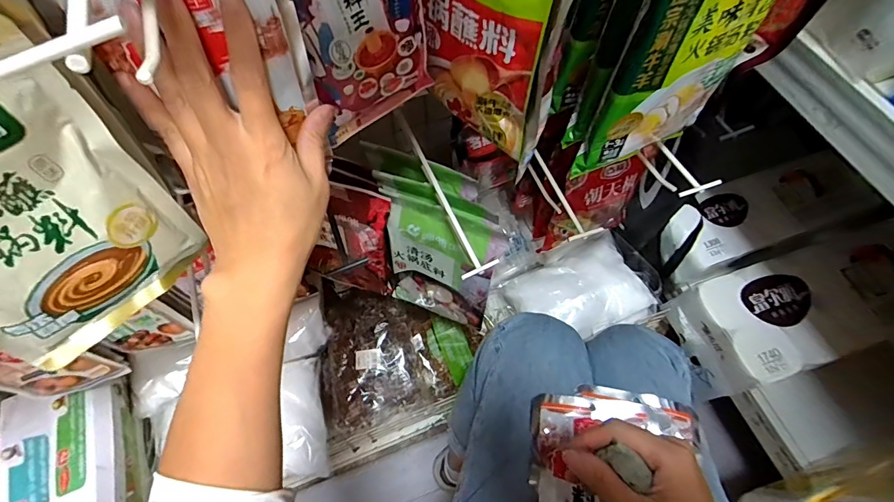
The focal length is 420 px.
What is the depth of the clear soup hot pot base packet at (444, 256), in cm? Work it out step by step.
Opposite edges: (390, 204), (508, 246)
Actual size ~ 16.3 cm
Size in the image = sqrt((508 - 390)**2 + (246 - 204)**2) = 125 px
Depth = focal length * actual size / size in the image = 420 * 16.3 / 125 = 54.8 cm
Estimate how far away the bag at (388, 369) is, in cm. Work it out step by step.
Opposite edges: (329, 283), (329, 438)
Actual size ~ 26.8 cm
Size in the image = 438 - 283 = 155 px
Depth = focal length * actual size / size in the image = 420 * 26.8 / 155 = 72.6 cm
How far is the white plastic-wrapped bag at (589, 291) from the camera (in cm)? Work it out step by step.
Opposite edges: (508, 307), (649, 266)
Actual size ~ 26.6 cm
Size in the image = sqrt((649 - 508)**2 + (307 - 266)**2) = 147 px
Depth = focal length * actual size / size in the image = 420 * 26.6 / 147 = 76.0 cm
